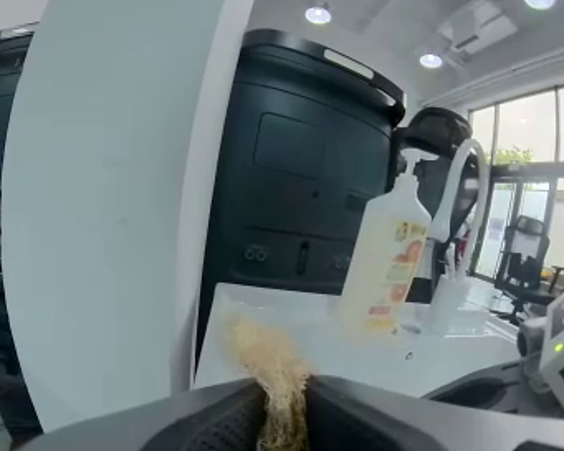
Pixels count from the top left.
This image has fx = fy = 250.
Give me the range from the camera to point <351, 114>. Reply in plain English.
Seen from the camera, point <351, 114> lies at a depth of 60.3 centimetres.

If I drew a straight line from point <351, 114> to point <366, 199>, how long would it be? Reply in plain English.
Point <366, 199> lies at a distance from point <351, 114> of about 22.0 centimetres.

I need to know which of point <205, 106> and point <371, 369> is farther from the camera. Reply in plain English.
When point <205, 106> and point <371, 369> are compared by camera distance, the farther is point <371, 369>.

Estimate how far from the lens point <285, 131> is. Reply in plain English.
Looking through the camera, point <285, 131> is about 54.9 centimetres away.

